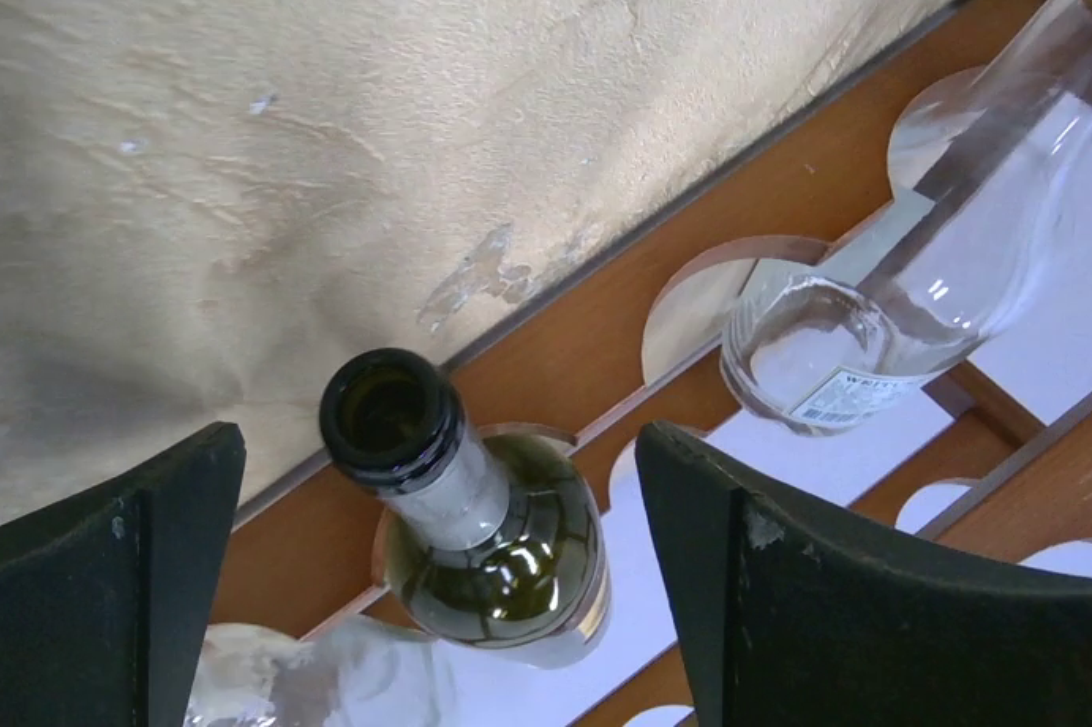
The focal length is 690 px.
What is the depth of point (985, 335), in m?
0.250
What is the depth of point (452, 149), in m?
0.135
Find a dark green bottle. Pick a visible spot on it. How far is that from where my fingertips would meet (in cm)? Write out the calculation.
Where the fingertips would meet: pixel (438, 429), depth ≈ 15.0 cm
Dark green bottle: pixel (495, 552), depth ≈ 19.3 cm
Ahead = object depth − fingertip depth = 19.3 − 15.0 = 4.3 cm
Right of the fingertips ≈ 1.6 cm
Down from the fingertips ≈ 3.9 cm
Straight-line distance = √(ahead² + right² + down²) = √(4.3² + 1.6² + 3.9²) = 6.0 cm
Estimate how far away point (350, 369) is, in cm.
14.0
